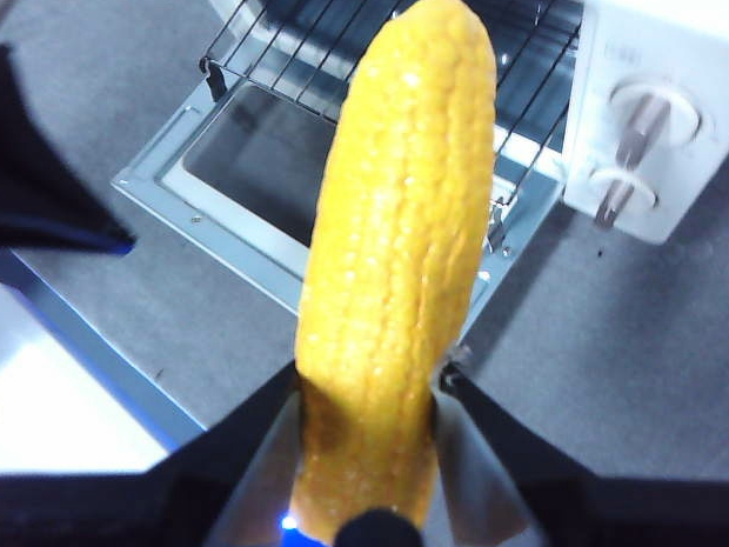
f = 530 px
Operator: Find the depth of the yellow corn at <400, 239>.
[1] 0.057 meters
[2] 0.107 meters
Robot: 2
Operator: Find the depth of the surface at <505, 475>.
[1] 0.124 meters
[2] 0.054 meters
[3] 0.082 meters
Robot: 3
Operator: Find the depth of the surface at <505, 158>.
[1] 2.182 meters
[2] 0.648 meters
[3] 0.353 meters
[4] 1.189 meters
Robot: 3
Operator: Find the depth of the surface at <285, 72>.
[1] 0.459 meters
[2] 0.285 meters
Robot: 1
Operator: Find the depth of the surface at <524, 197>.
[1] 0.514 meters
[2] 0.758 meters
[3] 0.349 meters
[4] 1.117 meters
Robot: 3
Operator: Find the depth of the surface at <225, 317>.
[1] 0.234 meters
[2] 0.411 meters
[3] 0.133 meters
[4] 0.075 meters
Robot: 2
